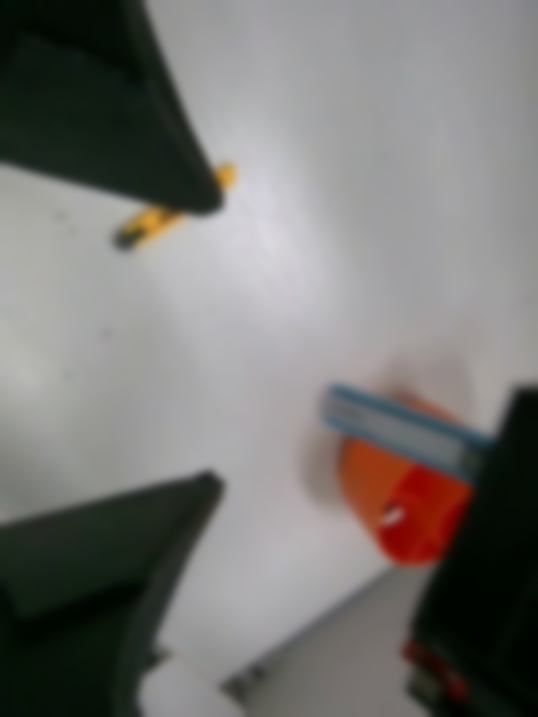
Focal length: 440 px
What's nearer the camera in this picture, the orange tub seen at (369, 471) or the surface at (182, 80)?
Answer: the surface at (182, 80)
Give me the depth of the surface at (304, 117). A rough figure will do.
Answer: 33 centimetres
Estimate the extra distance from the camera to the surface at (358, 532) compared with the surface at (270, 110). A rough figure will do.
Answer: 22 centimetres
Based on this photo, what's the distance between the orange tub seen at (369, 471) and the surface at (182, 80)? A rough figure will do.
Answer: 35 centimetres
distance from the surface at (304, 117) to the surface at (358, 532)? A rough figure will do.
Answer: 45 centimetres
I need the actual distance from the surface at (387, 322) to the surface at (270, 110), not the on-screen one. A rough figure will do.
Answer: 22 centimetres
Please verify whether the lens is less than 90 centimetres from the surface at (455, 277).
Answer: yes
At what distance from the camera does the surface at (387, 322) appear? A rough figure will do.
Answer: 43 centimetres
